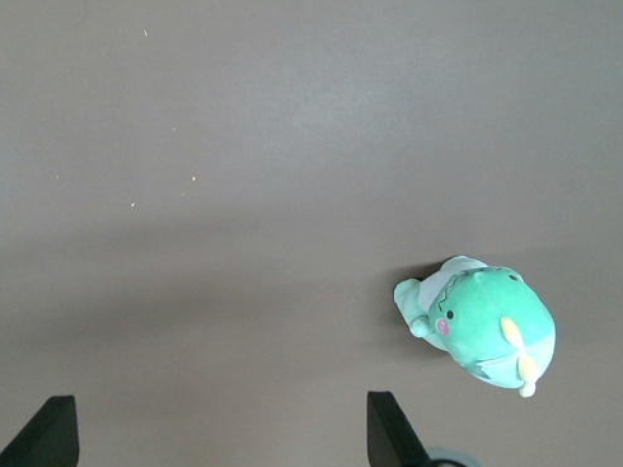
In the photo, the green plush toy at (476, 311) is found to the right of the gripper.
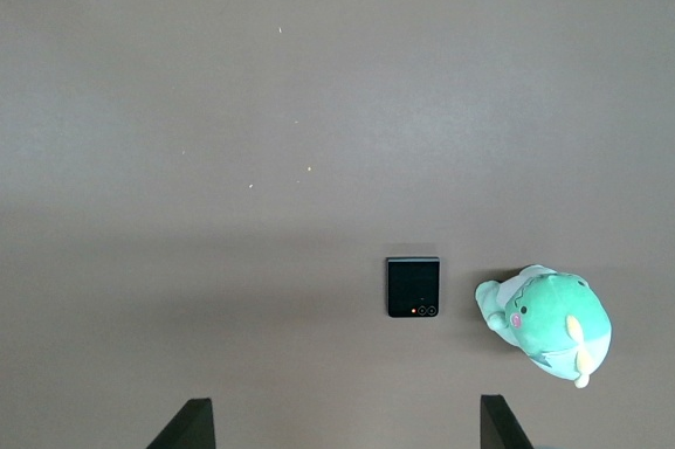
In the photo, the green-and-white plush toy at (546, 311) is found to the right of the gripper.
